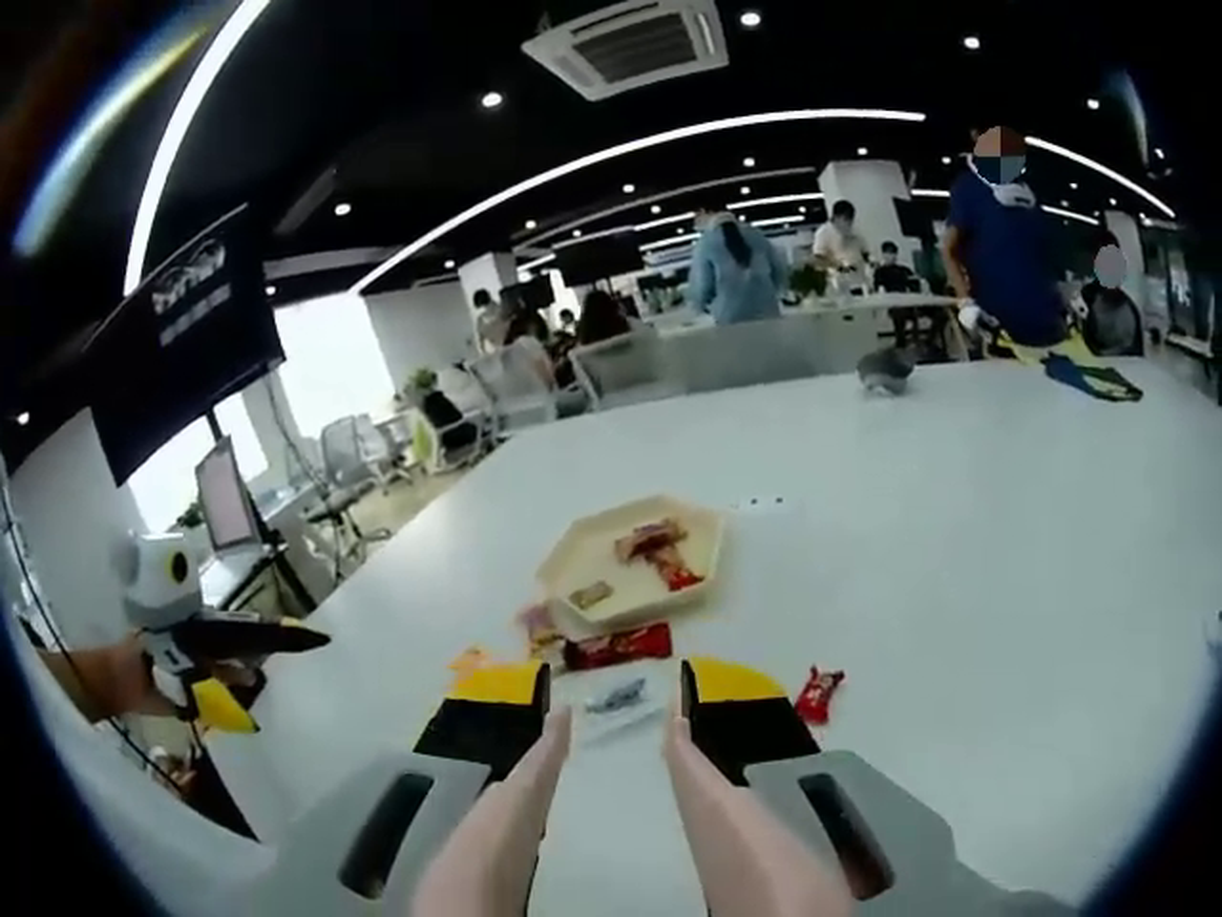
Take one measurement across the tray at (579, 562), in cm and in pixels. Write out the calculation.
Physical size ≈ 20.1 cm
Edges: (545, 591), (720, 535)
Apparent size = √((720 - 545)² + (591 - 535)²) = 184 px
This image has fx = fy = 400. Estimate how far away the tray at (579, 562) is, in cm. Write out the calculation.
Distance = focal length × physical size / apparent size = 400 × 20.1 / 184 = 43.7 cm
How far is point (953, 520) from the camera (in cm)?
33.4
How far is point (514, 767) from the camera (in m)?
0.055
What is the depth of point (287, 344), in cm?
354.1
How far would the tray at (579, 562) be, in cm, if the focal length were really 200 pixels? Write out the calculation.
Distance = focal length × physical size / apparent size = 200 × 20.1 / 184 = 21.8 cm
